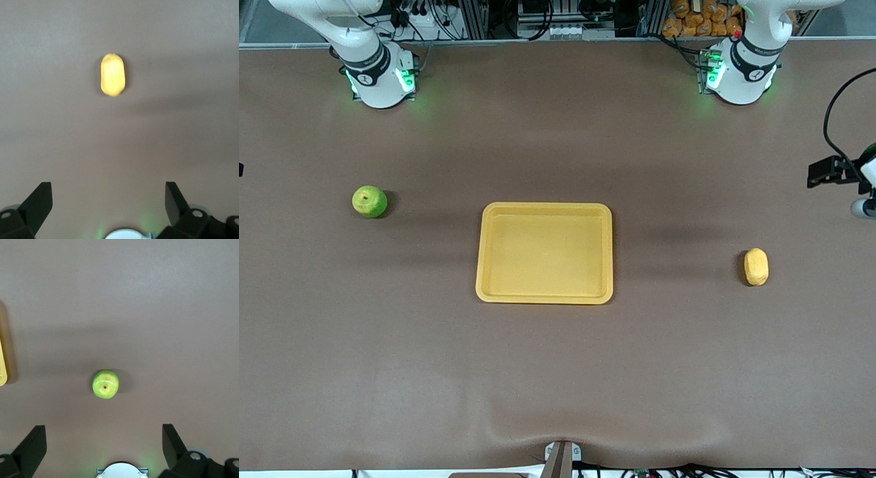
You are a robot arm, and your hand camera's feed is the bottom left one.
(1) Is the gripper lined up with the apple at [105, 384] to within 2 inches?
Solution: No
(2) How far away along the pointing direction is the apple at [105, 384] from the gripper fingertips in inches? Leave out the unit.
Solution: 15.1
